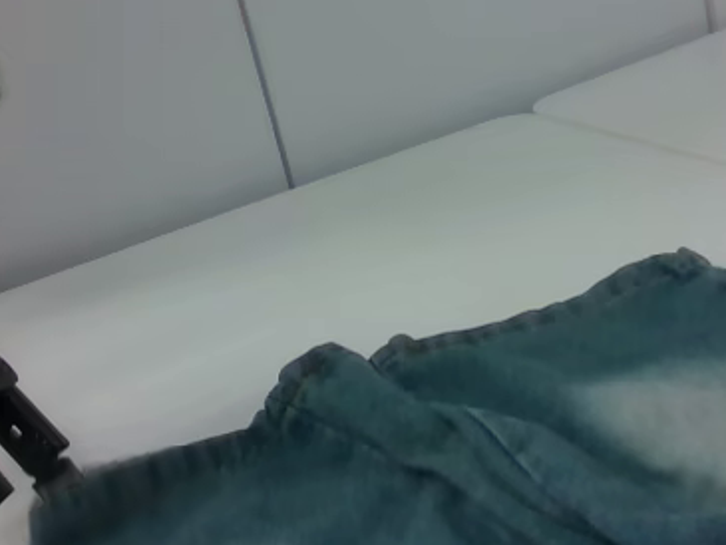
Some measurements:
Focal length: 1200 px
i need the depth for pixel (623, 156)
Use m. About 0.790 metres from the camera.
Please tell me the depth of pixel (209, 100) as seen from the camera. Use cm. Around 86.5 centimetres.
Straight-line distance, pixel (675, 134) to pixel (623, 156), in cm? Estimated: 4.2 centimetres.
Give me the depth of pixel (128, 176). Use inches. About 34.0 inches.
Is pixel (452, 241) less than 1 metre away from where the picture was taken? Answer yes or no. yes
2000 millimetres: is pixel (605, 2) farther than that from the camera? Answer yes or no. no
